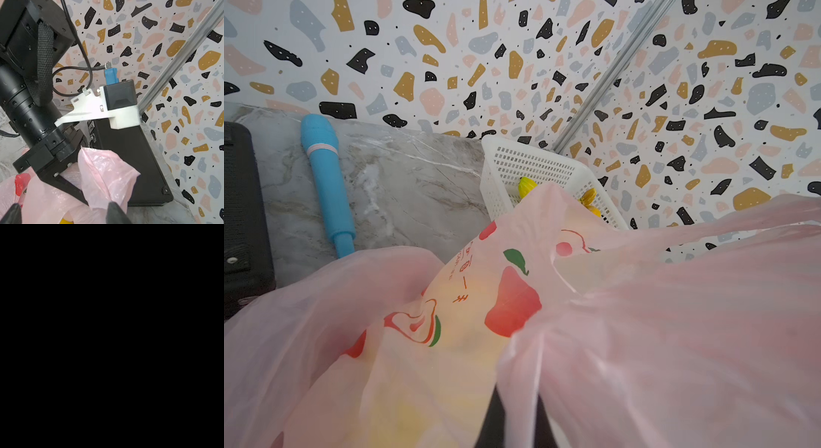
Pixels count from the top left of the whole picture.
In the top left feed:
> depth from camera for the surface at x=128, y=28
60.2 cm
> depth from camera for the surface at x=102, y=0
51.2 cm
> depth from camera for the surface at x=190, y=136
69.2 cm
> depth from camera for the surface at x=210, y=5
64.1 cm
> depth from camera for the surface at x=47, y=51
13.6 cm
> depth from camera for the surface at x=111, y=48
62.8 cm
